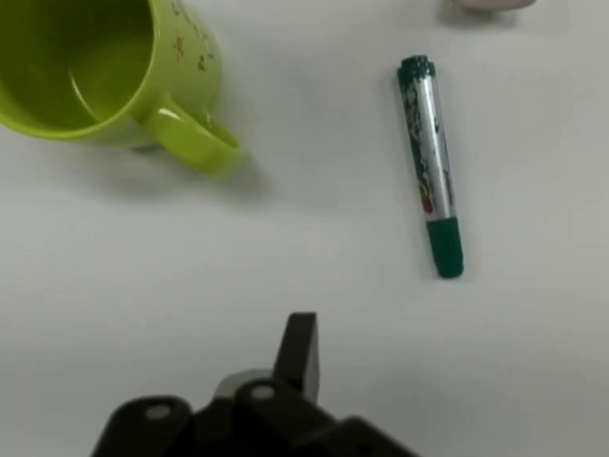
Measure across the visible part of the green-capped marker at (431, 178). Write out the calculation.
True size ≈ 11.8 cm
Opposite edges: (413, 57), (447, 278)
Size in the image = √((447 − 413)² + (278 − 57)²) = 224 px
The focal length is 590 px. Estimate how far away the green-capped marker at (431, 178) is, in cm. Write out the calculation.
Depth = focal length × true size / size in the image = 590 × 11.8 / 224 = 31.1 cm
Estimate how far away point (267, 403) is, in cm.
11.2
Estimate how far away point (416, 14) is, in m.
0.312
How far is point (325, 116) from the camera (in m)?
0.320
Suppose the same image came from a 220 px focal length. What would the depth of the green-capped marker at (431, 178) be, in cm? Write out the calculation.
Depth = focal length × true size / size in the image = 220 × 11.8 / 224 = 11.6 cm
